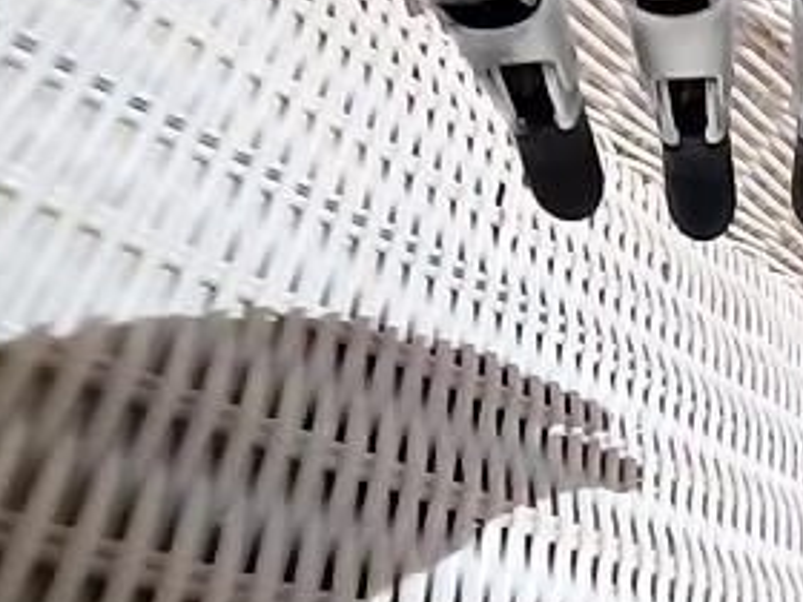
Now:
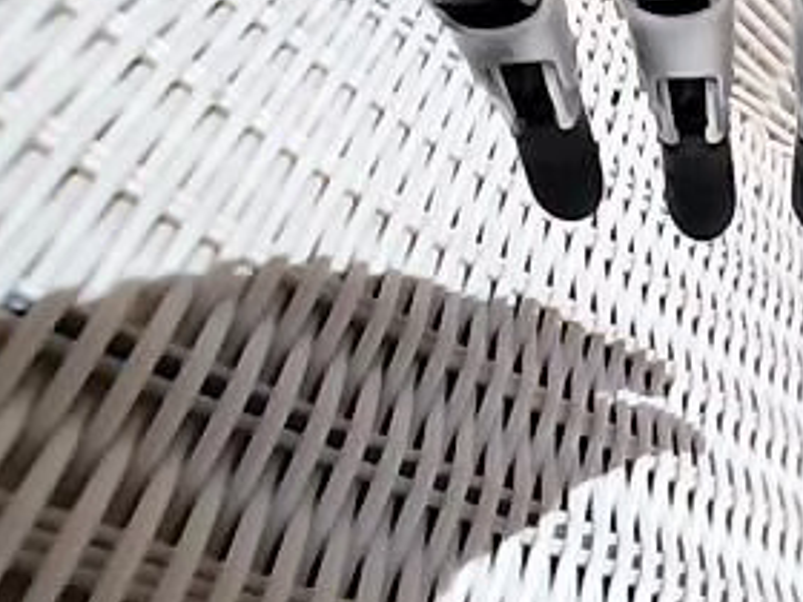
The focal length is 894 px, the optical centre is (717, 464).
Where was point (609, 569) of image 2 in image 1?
out of view
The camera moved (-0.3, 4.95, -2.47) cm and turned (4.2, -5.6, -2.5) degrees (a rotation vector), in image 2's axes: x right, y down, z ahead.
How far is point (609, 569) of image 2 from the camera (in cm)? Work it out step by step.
Same point in image 1: out of view, so can't triangulate
Estimated depth ~ 17.0 cm
